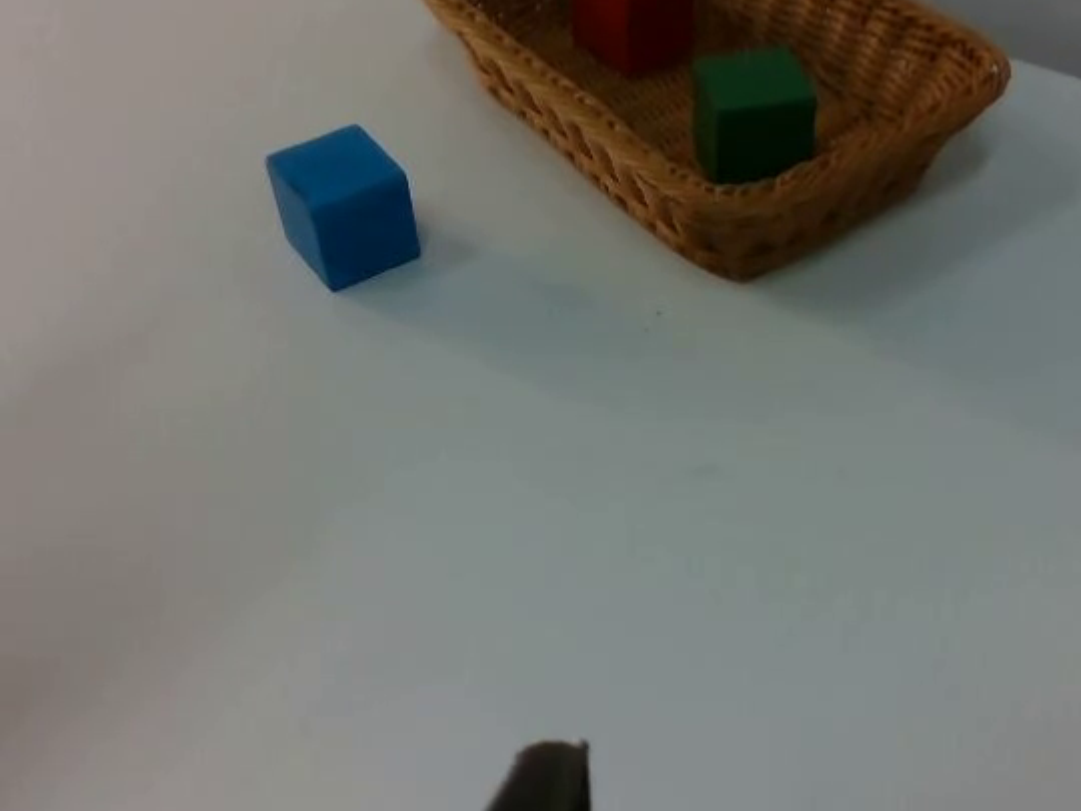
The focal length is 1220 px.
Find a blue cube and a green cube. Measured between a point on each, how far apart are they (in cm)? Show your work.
Blue cube: at (345, 205), depth ~ 56.0 cm
Green cube: at (753, 113), depth ~ 57.8 cm
Difference across the image ~ 19.4 cm
Depth difference = 57.8 - 56.0 = 1.8 cm
Distance = sqrt(difference across the image**2 + depth difference**2) = sqrt(19.4**2 + 1.8**2) = 19.5 cm
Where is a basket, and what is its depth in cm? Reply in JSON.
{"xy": [801, 215], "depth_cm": 56.5}
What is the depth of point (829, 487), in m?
0.51
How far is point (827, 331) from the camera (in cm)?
56.9
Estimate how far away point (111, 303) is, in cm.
58.2
